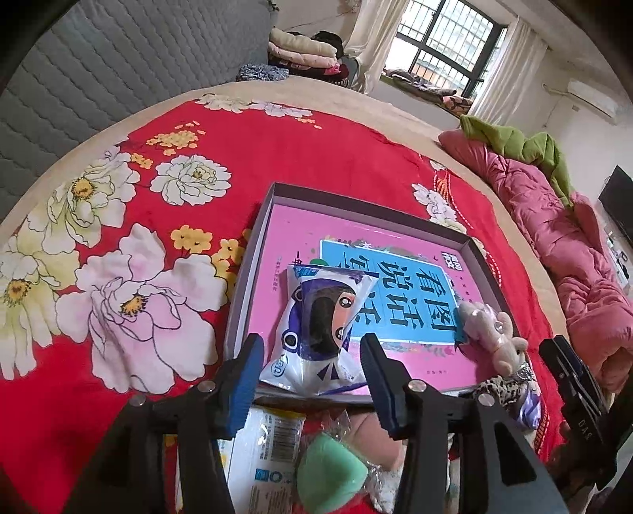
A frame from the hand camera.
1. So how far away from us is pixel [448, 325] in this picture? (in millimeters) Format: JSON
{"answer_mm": 229}
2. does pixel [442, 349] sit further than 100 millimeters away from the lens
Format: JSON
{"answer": true}
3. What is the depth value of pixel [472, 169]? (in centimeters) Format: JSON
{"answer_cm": 81.4}
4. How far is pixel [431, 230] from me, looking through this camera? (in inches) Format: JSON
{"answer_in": 12.3}
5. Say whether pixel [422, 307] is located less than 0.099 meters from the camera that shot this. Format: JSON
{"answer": false}
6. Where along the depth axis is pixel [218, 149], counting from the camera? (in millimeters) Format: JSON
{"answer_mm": 315}
